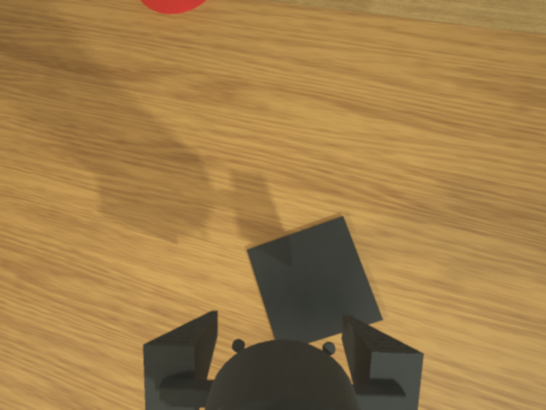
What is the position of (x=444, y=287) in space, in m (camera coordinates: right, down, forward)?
(0.119, 0.057, 0.207)

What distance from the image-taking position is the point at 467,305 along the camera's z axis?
204 mm

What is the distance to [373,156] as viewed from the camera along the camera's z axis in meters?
0.227

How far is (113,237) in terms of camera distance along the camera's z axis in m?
0.249

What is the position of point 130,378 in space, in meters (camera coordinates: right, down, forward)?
(-0.109, 0.133, 0.231)

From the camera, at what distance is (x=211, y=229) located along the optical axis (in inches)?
9.35

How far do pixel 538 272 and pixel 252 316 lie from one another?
0.649ft

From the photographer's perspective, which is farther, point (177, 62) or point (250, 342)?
point (177, 62)

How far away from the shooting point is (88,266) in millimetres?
249

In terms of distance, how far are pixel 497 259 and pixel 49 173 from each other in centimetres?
36.3

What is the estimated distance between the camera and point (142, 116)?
10.25 inches

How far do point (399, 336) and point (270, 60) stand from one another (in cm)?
23.4

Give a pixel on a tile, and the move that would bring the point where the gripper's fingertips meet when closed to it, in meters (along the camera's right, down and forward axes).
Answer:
(313, 283), offset (0.025, -0.011, 0.048)

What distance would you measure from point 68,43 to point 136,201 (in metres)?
0.172

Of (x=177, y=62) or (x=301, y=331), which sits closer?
(x=301, y=331)

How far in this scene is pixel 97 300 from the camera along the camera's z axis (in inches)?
9.58

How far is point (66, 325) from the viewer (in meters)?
0.244

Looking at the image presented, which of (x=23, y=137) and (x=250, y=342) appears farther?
(x=23, y=137)
